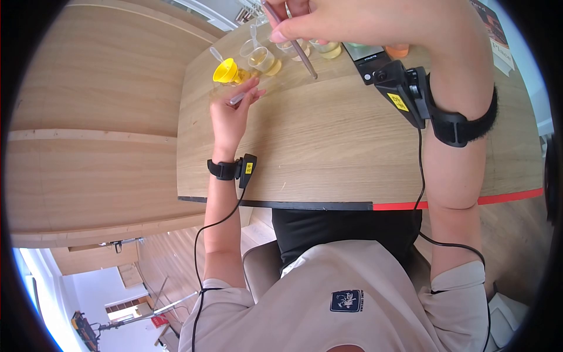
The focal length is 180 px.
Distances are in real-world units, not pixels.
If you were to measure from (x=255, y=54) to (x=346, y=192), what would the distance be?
0.385 meters

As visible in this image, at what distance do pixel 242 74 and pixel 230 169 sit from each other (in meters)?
0.239

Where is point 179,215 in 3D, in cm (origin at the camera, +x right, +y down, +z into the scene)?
(-60.7, 21.4, 92.8)

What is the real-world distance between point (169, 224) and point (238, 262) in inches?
32.88

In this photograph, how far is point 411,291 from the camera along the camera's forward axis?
0.180 metres

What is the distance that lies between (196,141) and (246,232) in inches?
40.13

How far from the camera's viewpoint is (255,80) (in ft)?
1.059

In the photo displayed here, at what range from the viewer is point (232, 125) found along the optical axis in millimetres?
306

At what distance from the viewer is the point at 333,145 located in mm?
316

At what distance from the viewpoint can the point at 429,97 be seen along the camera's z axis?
0.086 metres

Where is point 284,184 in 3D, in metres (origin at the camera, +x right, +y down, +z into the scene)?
(0.004, 0.011, 0.372)

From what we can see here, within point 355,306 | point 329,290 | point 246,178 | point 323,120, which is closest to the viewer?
point 355,306

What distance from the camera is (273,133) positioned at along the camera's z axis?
14.98 inches

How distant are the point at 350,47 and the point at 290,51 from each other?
0.124 meters

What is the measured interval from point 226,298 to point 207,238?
0.152 meters

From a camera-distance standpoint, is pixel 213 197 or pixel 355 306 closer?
pixel 355 306

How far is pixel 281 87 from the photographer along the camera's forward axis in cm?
36.4

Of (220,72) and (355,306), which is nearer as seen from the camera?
(355,306)

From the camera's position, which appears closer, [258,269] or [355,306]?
[355,306]

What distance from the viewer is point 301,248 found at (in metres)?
0.560

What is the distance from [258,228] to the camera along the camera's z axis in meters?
1.398

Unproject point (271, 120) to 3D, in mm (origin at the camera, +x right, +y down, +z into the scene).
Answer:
(-23, -127, 383)

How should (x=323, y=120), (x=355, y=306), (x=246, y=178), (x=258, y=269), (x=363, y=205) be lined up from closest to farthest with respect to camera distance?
(x=355, y=306), (x=363, y=205), (x=323, y=120), (x=246, y=178), (x=258, y=269)
